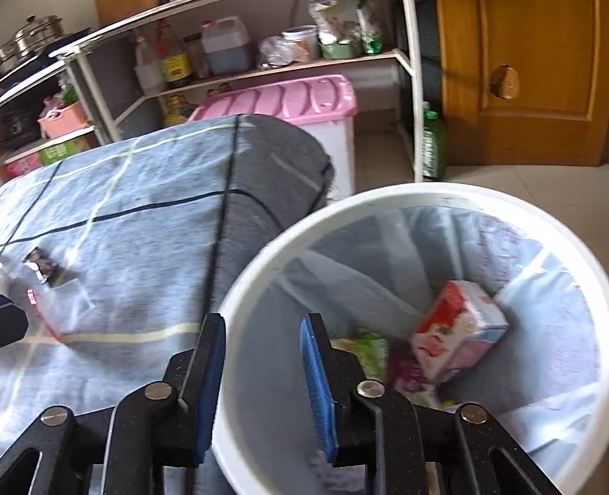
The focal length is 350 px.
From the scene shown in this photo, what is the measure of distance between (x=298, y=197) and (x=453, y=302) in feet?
0.854

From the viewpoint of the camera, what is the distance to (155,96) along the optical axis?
1306mm

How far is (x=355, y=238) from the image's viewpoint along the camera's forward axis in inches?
10.36

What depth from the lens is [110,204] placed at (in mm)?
336

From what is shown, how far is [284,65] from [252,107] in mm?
233

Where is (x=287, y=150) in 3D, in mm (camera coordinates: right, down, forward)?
(-22, -136, 471)

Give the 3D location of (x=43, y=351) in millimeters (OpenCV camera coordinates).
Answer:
(-202, 85, 206)

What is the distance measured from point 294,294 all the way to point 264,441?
112mm

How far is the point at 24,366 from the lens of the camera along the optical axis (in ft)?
0.639

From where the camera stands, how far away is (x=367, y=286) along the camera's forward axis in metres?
0.282

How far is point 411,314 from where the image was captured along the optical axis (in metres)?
0.298

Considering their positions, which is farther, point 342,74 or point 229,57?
point 342,74

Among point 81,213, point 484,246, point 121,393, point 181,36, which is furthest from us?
point 181,36

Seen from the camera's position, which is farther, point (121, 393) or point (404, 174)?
point (404, 174)

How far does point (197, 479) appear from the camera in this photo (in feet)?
0.462

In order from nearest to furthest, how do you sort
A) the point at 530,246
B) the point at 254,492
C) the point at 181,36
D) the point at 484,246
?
the point at 254,492 < the point at 530,246 < the point at 484,246 < the point at 181,36

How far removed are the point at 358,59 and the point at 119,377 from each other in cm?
117.5

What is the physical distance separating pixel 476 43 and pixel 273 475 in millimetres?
1178

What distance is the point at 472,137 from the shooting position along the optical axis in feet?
3.534

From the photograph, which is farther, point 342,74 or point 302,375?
point 342,74

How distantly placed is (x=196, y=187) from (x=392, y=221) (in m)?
0.194

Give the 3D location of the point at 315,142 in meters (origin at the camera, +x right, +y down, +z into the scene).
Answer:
(0.019, -0.160, 0.516)

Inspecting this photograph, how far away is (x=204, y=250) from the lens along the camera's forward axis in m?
0.256
